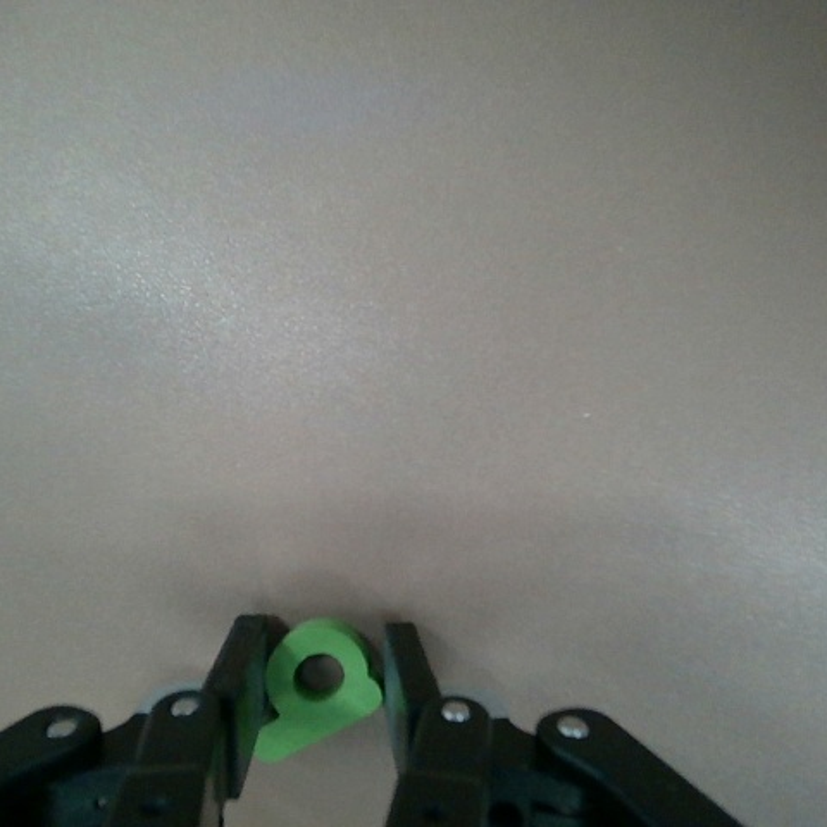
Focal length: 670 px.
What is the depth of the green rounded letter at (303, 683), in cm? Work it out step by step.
True span ~ 2.4 cm
Edge pixels: (282, 639), (328, 735)
Span in pixels = sqrt((328 - 282)**2 + (735 - 639)**2) = 106 px
Depth = focal length * true span / span in pixels = 670 * 2.4 / 106 = 15.2 cm
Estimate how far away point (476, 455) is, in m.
0.158
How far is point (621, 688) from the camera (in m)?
0.155
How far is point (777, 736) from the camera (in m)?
0.154
